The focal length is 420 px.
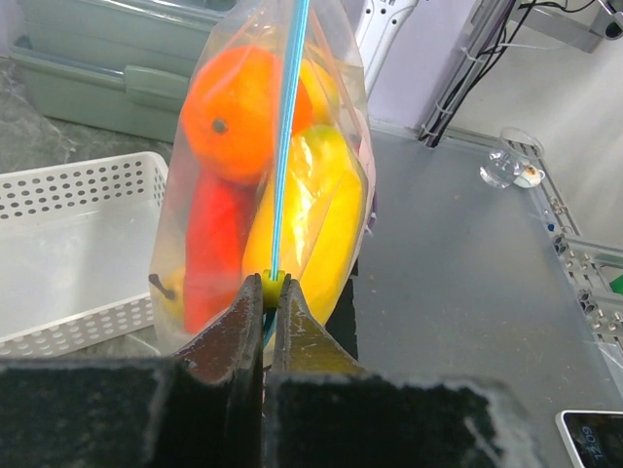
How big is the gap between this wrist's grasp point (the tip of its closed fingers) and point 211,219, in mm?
64

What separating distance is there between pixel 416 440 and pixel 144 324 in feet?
1.586

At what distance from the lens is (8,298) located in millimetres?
453

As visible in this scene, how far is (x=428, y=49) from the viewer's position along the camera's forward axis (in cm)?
77.1

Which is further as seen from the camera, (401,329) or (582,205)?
(582,205)

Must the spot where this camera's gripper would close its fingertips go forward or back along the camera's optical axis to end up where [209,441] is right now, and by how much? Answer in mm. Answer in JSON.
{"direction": "back", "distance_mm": 99}

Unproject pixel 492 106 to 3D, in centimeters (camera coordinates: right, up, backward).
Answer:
(40.5, 28.5, -95.8)

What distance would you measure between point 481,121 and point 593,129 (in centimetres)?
36.2

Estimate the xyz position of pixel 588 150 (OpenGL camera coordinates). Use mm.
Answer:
(755, 227, -1170)

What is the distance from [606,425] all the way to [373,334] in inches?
12.55

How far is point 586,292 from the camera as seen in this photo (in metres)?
0.703

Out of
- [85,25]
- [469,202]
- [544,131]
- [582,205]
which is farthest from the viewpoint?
[582,205]

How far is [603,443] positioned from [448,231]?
0.350 meters

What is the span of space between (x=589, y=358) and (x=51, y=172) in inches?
30.43

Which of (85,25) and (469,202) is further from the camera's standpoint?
(469,202)

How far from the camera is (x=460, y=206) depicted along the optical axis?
775 millimetres

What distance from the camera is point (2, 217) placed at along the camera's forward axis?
1.609 feet

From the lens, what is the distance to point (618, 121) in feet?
3.632

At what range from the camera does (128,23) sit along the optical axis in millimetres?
538

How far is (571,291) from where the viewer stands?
0.710 m

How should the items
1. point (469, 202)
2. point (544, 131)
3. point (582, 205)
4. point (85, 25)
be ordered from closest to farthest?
point (85, 25)
point (469, 202)
point (544, 131)
point (582, 205)

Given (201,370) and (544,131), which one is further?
(544,131)

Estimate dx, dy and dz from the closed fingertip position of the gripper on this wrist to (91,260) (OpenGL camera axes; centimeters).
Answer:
(-26.0, -1.5, -35.8)

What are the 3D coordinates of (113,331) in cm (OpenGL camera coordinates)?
(-21.4, -10.6, -44.3)

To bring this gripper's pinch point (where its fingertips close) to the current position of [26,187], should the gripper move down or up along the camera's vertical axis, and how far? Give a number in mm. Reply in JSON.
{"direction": "up", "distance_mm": 73}

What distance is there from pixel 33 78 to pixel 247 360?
0.681 metres

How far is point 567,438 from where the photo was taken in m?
0.522
